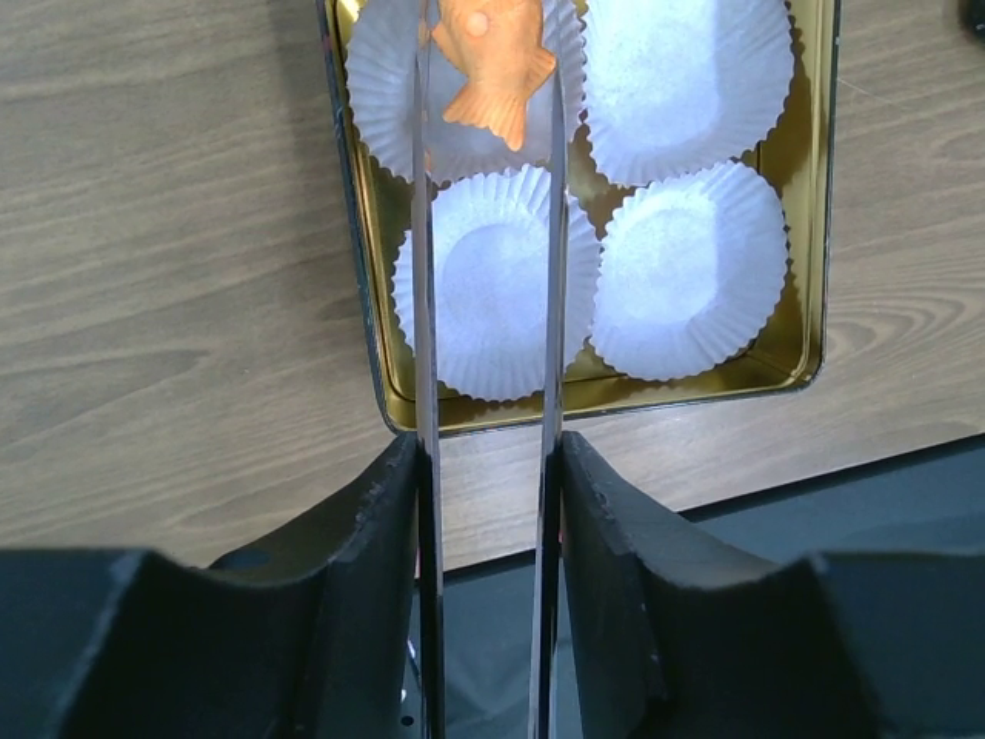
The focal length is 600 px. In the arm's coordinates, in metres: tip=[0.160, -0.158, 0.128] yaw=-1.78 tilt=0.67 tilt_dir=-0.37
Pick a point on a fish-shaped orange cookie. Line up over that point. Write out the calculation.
Fish-shaped orange cookie: at (490, 39)
Going straight down, the gripper lands at: (462, 362)
Gap right in the image ≈ 0.002 m
Gap up in the image ≈ 0.096 m
Image right, in the arm's axes = (cos(yaw), sin(yaw)) = (cos(-1.78), sin(-1.78)) = (-0.208, -0.978)
Image up, in the arm's axes = (-sin(yaw), cos(yaw)) = (0.978, -0.208)
Move = gap right × image right + gap up × image up = 0.002 × (-0.208, -0.978) + 0.096 × (0.978, -0.208) = (0.093, -0.022) m
New position = tip + move = (0.160, -0.158) + (0.093, -0.022) = (0.253, -0.180) m
Length of the move = √(0.093² + (-0.022)²) = 0.096 m
Already lined up (within 0.02 m)? 0.096 ≥ 0.02, so no
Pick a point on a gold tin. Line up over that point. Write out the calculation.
Gold tin: at (785, 357)
Going straight down, the gripper lands at: (462, 362)
Gap right in the image ≈ 0.129 m
Gap up in the image ≈ 0.002 m
Image right, in the arm's axes = (cos(yaw), sin(yaw)) = (cos(-1.78), sin(-1.78)) = (-0.208, -0.978)
Image up, in the arm's axes = (-sin(yaw), cos(yaw)) = (0.978, -0.208)
Move = gap right × image right + gap up × image up = 0.129 × (-0.208, -0.978) + 0.002 × (0.978, -0.208) = (-0.025, -0.127) m
New position = tip + move = (0.160, -0.158) + (-0.025, -0.127) = (0.135, -0.285) m
Length of the move = √((-0.025)² + (-0.127)²) = 0.129 m
Already lined up (within 0.02 m)? 0.129 ≥ 0.02, so no
